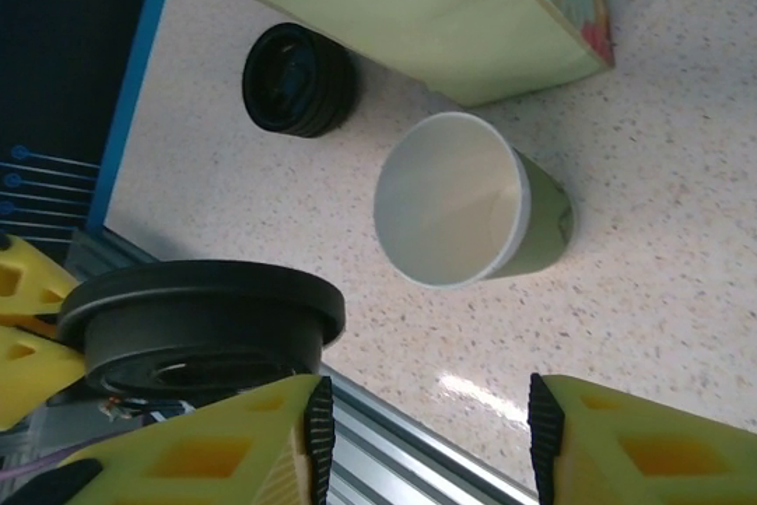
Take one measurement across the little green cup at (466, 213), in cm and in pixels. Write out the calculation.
Real size ≈ 8.4 cm
Edge pixels: (410, 280), (519, 152)
Apparent size = √((519 − 410)² + (280 − 152)²) = 168 px
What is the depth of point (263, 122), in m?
0.453
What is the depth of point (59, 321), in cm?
15.4
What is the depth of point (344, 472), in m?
0.418
